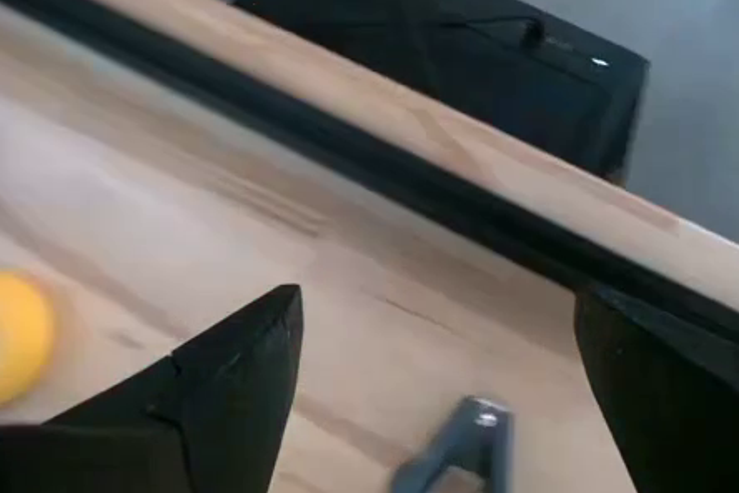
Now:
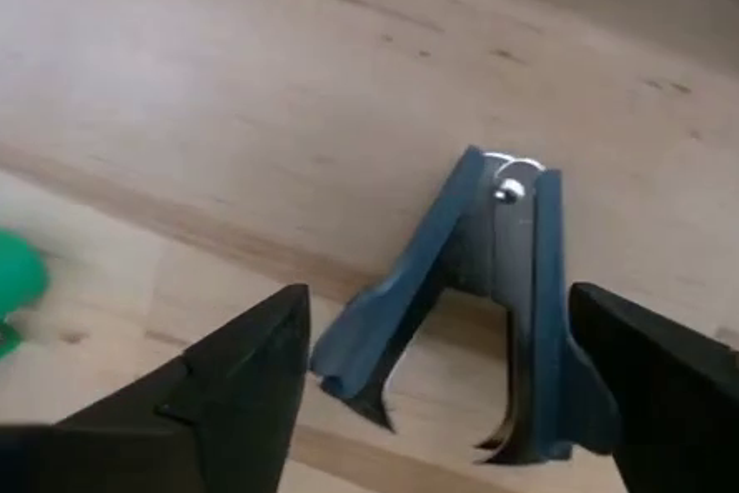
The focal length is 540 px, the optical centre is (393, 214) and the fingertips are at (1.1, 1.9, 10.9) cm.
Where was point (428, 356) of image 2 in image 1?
out of view
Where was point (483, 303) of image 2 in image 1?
[470, 477]
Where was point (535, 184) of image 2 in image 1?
[499, 418]
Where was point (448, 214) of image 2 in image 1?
[455, 427]
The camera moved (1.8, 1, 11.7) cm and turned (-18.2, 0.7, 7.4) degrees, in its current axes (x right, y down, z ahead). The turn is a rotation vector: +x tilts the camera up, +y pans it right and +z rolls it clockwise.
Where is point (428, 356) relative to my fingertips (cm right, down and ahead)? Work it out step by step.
Same point in image 1: out of view, so can't triangulate
Depth by eye ≈ 11.8 cm
Right of the camera = (x − centre x) × depth ÷ focal length = (428 − 393) × 11.8 ÷ 540 = 0.8 cm
Down from the camera = (y − centre y) × depth ÷ focal length = (356 − 214) × 11.8 ÷ 540 = 3.1 cm
From the fingertips = (right, down, depth) − fingertips = (0.8, 3.1, 11.8) − (1.1, 1.9, 10.9) = (-0.3, 1.2, 0.9) cm
Would closing now pinch that exact spot? maybe
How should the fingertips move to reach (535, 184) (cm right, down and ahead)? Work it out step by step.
Same point in image 1: (499, 418)
Lens distortion: small
Without the rotation = (499, 418) rotated by (18.2, -0.7, -7.4) degrees = (499, 224)
Parallax in y = 224 − 184 = 40 px
Pixels from centre = 224 − 214 = 10 px
Depth = (focal length × move down − pixels from centre × move ahead) ÷ parallax = (540 × 1 − 10 × 11.7) ÷ 40 = (540 − 117) ÷ 40 = 423 ÷ 40 = 10.6 cm
Right of the camera = (x − centre x) × depth ÷ focal length = (535 − 393) × 10.6 ÷ 540 = 2.8 cm
Down from the camera = (y − centre y) × depth ÷ focal length = (184 − 214) × 10.6 ÷ 540 = -0.6 cm
From the fingertips = (right, down, depth) − fingertips = (2.8, -0.6, 10.6) − (1.1, 1.9, 10.9) = (1.7, -2.5, -0.3) cm
Would closing now pinch that exact spot? no
